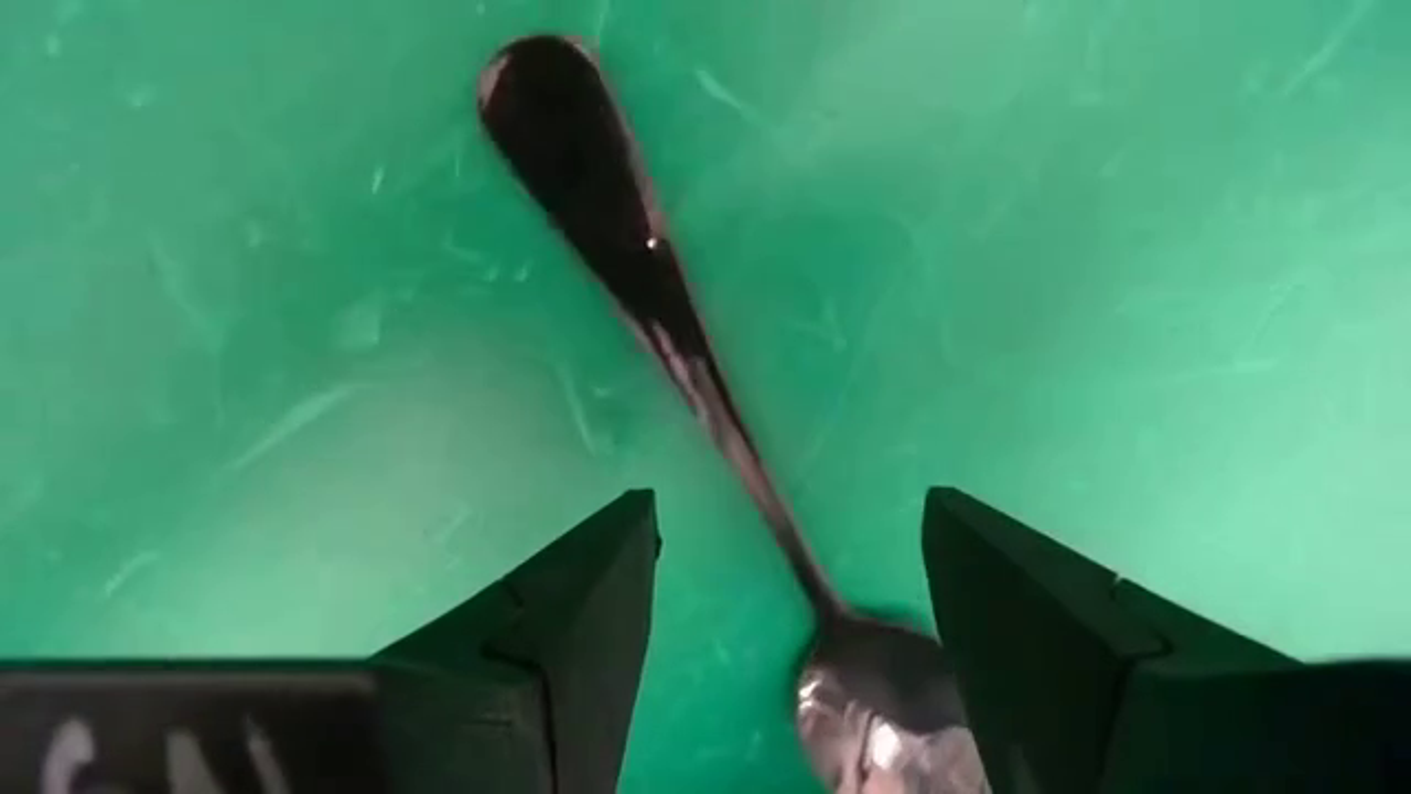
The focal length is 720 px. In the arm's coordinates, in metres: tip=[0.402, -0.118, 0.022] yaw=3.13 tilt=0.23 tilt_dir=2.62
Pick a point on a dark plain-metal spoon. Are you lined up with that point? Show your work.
Dark plain-metal spoon: at (660, 331)
Where the gripper would land: (741, 438)
Gap right in the picture: about -0.014 m
Gap up in the picture: about 0.022 m
Picture right, in the arm's axes = (cos(yaw), sin(yaw)) = (cos(3.13), sin(3.13)) = (-1.000, 0.012)
Picture up, in the arm's axes = (-sin(yaw), cos(yaw)) = (-0.012, -1.000)
Move = gap right * picture right + gap up * picture up = -0.014 * (-1.000, 0.012) + 0.022 * (-0.012, -1.000) = (0.014, -0.022) m
Goal = tip + move = (0.402, -0.118) + (0.014, -0.022) = (0.416, -0.140) m
Length of the move = sqrt(0.014^2 + (-0.022)^2) = 0.026 m
Lined up (within 0.02 m)? 0.026 >= 0.02, so no
